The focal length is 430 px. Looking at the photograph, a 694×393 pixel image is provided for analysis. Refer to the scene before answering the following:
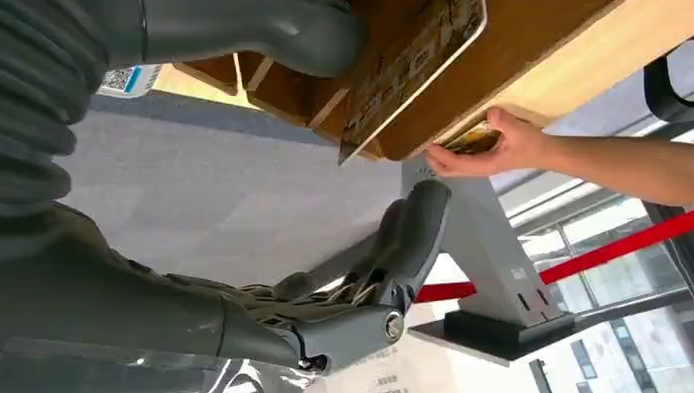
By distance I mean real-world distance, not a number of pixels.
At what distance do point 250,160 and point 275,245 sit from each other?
1373mm

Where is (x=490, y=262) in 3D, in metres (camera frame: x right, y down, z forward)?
(0.378, 0.173, 1.118)

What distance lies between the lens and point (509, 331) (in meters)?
1.02

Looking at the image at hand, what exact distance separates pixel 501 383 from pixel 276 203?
2.22 metres

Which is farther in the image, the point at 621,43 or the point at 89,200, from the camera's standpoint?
the point at 89,200

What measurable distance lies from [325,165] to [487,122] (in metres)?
1.77

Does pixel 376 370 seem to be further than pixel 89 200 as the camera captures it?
Yes

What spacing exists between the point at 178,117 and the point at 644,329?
381.3 cm

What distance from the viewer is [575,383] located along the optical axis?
368.0 centimetres

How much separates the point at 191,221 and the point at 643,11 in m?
2.41

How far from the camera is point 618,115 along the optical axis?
254.7 cm

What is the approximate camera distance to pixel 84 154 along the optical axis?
5.368 ft

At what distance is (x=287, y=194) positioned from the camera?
7.960 feet

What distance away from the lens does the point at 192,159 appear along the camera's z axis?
185.6 cm

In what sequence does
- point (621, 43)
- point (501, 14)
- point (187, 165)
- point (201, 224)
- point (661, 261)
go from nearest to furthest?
point (501, 14)
point (621, 43)
point (187, 165)
point (201, 224)
point (661, 261)

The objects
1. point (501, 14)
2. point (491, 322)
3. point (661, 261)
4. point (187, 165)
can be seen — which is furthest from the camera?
point (661, 261)

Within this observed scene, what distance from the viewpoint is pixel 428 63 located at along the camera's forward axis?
0.10 m

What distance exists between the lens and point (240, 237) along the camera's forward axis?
112.98 inches

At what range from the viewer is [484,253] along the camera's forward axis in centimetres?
113.4

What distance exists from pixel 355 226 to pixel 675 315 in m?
2.61

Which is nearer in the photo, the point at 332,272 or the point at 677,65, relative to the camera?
the point at 677,65

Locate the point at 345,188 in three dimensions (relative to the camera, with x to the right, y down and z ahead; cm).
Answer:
(-1.1, -5.0, 254.8)

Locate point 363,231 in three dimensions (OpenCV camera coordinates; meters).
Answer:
(0.136, 0.281, 3.436)
